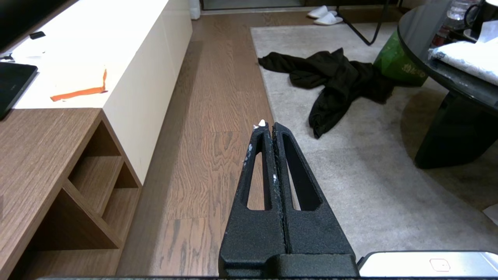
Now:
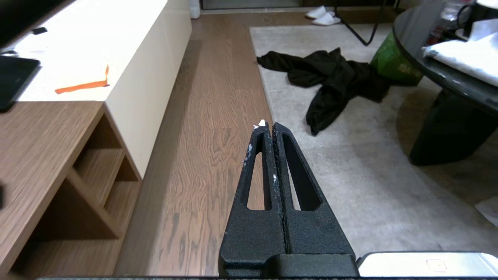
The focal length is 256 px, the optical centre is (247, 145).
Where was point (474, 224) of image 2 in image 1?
[482, 230]
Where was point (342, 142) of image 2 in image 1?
[346, 145]
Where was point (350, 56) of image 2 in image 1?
[353, 57]
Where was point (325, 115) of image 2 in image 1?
[328, 117]
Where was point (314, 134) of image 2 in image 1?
[317, 137]
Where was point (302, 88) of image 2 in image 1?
[304, 90]
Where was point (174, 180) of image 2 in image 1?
[174, 185]
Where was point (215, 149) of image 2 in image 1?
[217, 153]
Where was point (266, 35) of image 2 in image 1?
[267, 35]
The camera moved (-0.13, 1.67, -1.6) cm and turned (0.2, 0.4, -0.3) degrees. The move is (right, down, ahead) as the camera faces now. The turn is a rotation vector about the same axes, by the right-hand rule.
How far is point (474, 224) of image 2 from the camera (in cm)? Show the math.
In image 1: (482, 230)
Lens distortion: small
Corrected for the turn = (482, 230) rotated by (-0.2, -0.4, 0.3) degrees = (479, 232)
Shift in y = 232 - 224 = 8 px, too small to triangulate
Estimated depth ≈ 76.6 cm
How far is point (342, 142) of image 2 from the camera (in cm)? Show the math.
In image 1: (346, 145)
Lens distortion: small
Corrected for the turn = (346, 145) rotated by (-0.2, -0.4, 0.3) degrees = (344, 146)
Shift in y = 146 - 142 = 4 px, too small to triangulate
Estimated depth ≈ 101.5 cm
